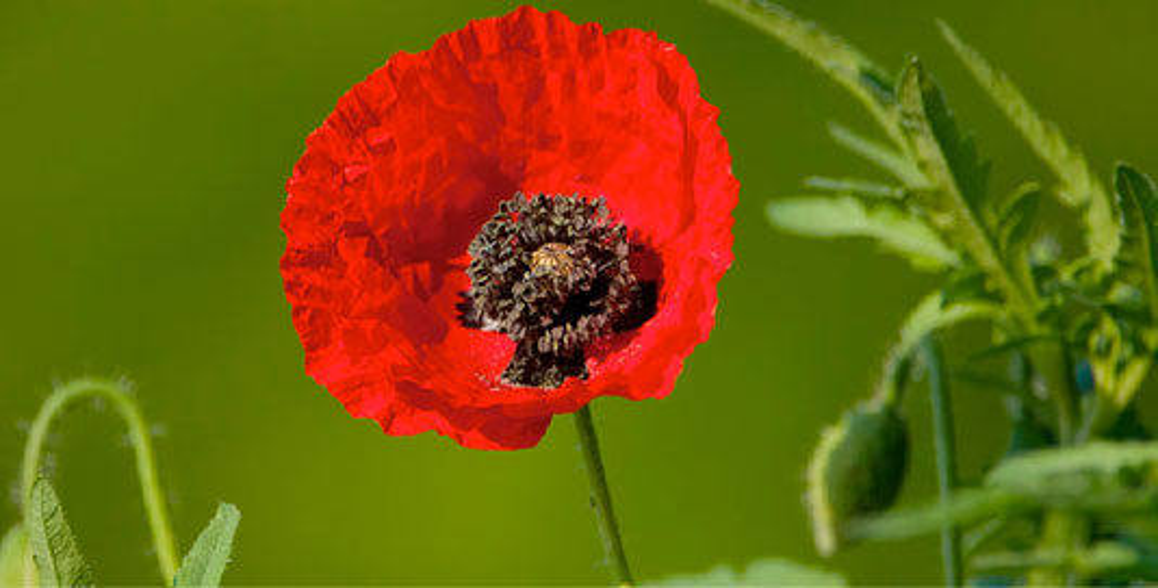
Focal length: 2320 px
1. Depth estimate for the poppy seed pod, please.
31.6 centimeters
2. Next: overall length of the poppy seed pod.
2.2 centimeters
3. Tell me the width of the poppy seed pod in the real world.
1.3 centimeters
4. Tell me if the dark flower center is wider than 5.5 centimeters.
No
5. Tell me how far into the scene the dark flower center sits, measured from the camera.
30.3 centimeters
6. How far is the dark flower center at (551,285) located from the poppy seed pod at (855,469)?
5.0 centimeters
7. For my lab report, what is the width of the serrated green leaf at (953,181)?
1.1 centimeters
